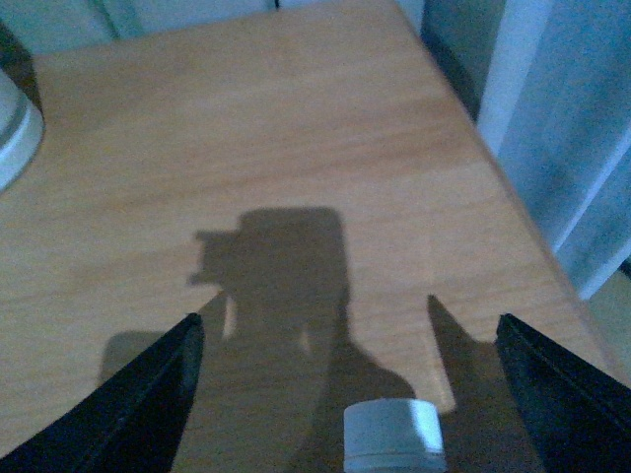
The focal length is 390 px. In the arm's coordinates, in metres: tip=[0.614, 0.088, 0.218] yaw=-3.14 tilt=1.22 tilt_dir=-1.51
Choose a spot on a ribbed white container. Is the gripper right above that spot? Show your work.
Ribbed white container: pixel (21, 118)
Where the gripper would land: (357, 386)
Error right in the picture ≈ -0.190 m
Error up in the picture ≈ 0.156 m
Picture right, in the arm's axes = (cos(yaw), sin(yaw)) = (cos(-3.14), sin(-3.14)) = (-1.000, -0.002)
Picture up, in the arm's axes = (-sin(yaw), cos(yaw)) = (0.002, -1.000)
Move = error right * picture right + error up * picture up = -0.190 * (-1.000, -0.002) + 0.156 * (0.002, -1.000) = (0.190, -0.156) m
New position = tip + move = (0.614, 0.088) + (0.190, -0.156) = (0.804, -0.068) m
Distance to move = sqrt(0.190^2 + (-0.156)^2) = 0.246 m
Lined up (within 0.02 m)? 0.246 >= 0.02, so no
